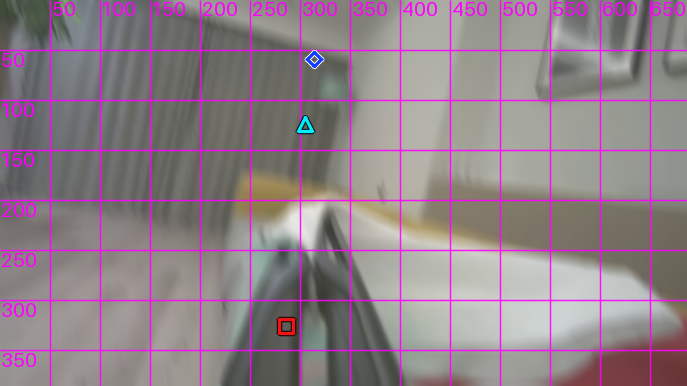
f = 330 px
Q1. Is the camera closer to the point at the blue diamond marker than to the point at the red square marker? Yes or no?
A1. no

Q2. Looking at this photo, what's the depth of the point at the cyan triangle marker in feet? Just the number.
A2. 11.6

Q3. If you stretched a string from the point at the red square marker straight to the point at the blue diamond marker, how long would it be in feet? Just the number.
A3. 12.2

